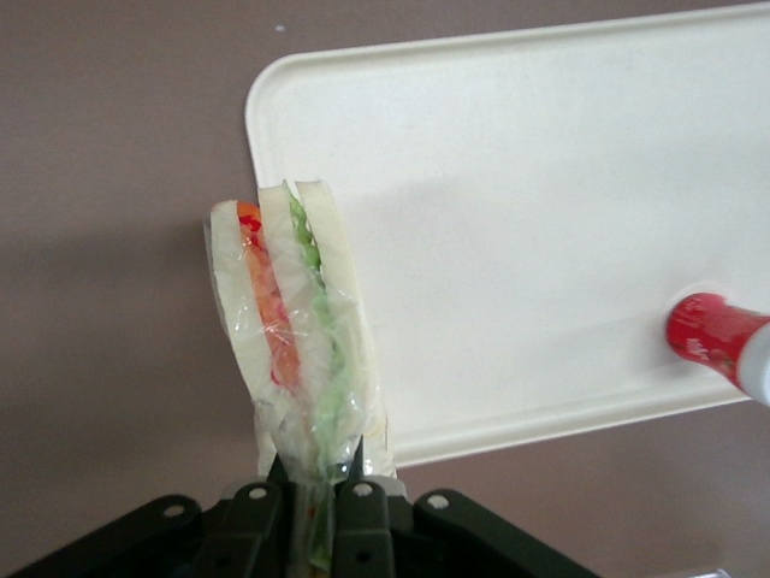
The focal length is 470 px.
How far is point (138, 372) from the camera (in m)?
0.297
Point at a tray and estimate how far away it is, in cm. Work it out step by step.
Location: (540, 204)
Endpoints: (504, 34), (549, 438)
Size in pixels = √((549 − 504)² + (438 − 34)²) = 406 px
True size ≈ 27.6 cm
Depth = focal length × true size / size in pixels = 470 × 27.6 / 406 = 32.0 cm
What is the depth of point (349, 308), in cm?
13.5
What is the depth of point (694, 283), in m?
0.332
